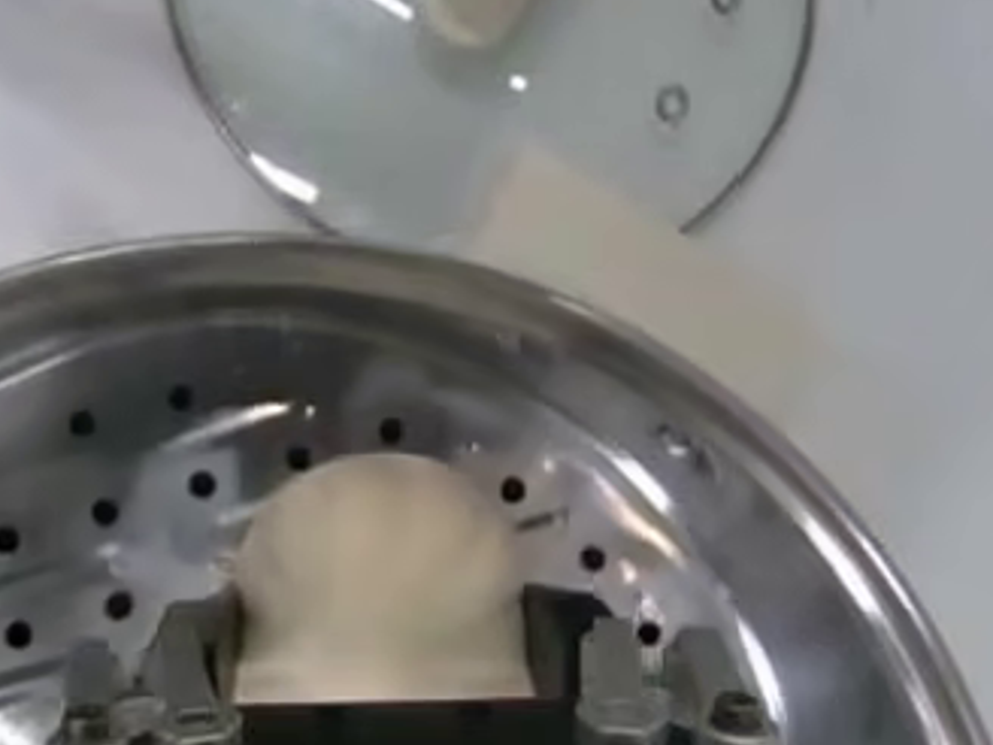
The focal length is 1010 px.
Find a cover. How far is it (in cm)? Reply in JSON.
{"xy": [292, 7], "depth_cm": 41.6}
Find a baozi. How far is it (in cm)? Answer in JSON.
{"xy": [367, 552], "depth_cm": 23.0}
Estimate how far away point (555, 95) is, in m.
0.426
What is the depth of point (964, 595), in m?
0.429
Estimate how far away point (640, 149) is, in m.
0.429
